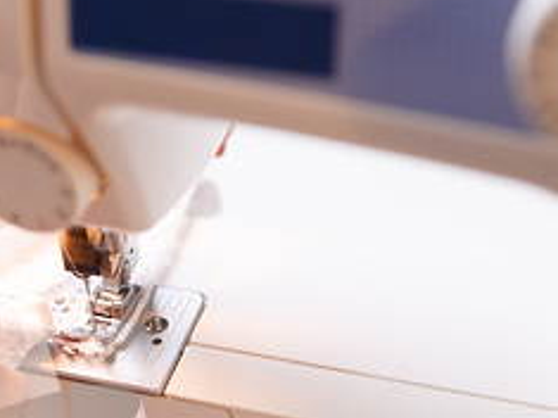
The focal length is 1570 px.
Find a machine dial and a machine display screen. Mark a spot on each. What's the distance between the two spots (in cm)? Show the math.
Machine dial: pixel (32, 176), depth ≈ 43.1 cm
Machine display screen: pixel (205, 27), depth ≈ 38.4 cm
Gap across the image ≈ 5.5 cm
Depth gap = 43.1 − 38.4 = 4.7 cm
Straight-line distance = √(gap across the image² + depth gap²) = √(5.5² + 4.7²) = 7.2 cm
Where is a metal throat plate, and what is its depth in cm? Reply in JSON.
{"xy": [136, 352], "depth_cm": 53.9}
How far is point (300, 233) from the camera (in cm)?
58.4
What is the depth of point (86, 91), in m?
0.41
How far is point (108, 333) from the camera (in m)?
0.54
